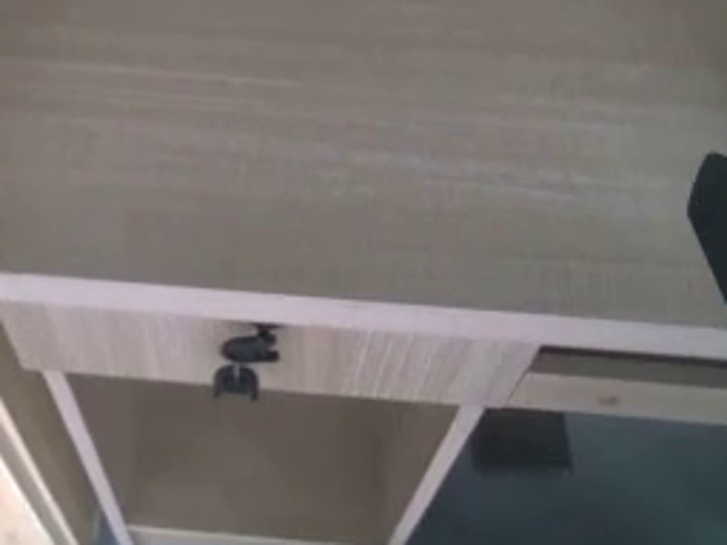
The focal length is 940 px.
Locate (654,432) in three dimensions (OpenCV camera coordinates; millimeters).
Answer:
(336, 188, 1187)

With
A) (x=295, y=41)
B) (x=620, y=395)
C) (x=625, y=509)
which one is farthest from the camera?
(x=625, y=509)

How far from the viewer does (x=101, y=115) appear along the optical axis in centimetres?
46.4

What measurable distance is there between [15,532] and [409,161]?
58.0cm

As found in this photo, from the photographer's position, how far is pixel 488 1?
0.540 metres

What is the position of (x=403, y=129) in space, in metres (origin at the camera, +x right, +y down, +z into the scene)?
(0.018, -0.071, 0.482)

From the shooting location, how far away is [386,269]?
0.438m

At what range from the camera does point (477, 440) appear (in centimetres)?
114.5

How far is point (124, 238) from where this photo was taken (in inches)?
16.89

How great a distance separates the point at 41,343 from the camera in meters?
0.505

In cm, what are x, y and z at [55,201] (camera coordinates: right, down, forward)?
(-14.7, -3.3, 43.4)

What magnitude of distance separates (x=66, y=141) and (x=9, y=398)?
0.240 m

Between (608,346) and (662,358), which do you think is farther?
(662,358)

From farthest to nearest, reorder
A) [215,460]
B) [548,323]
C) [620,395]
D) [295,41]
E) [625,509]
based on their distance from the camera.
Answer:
[625,509], [215,460], [620,395], [295,41], [548,323]

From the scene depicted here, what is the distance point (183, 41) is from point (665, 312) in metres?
0.273

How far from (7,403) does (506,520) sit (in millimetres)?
651

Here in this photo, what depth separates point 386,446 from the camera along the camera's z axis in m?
0.962

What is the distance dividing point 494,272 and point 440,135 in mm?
82

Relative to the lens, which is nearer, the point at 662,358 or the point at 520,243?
the point at 520,243

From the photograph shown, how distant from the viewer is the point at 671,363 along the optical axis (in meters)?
0.528

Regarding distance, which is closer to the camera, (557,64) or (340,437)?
(557,64)

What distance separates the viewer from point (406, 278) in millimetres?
437

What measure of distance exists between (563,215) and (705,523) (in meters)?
0.785
